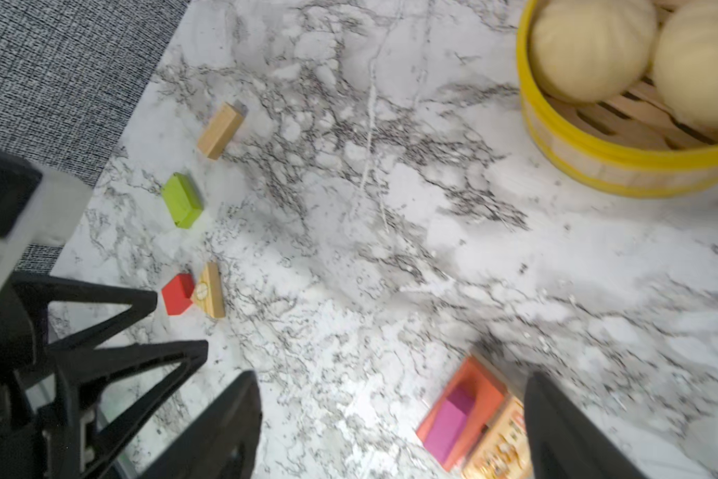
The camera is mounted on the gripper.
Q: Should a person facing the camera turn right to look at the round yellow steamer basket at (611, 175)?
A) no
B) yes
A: A
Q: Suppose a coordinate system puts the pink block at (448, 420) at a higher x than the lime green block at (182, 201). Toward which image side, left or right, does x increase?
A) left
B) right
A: B
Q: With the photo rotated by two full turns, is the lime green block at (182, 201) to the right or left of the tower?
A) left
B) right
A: A
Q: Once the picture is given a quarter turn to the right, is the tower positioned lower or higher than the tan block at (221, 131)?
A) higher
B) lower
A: B
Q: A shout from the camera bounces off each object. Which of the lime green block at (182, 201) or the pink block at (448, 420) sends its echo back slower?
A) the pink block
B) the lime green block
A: B
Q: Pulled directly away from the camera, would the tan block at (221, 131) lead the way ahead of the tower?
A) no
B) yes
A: B
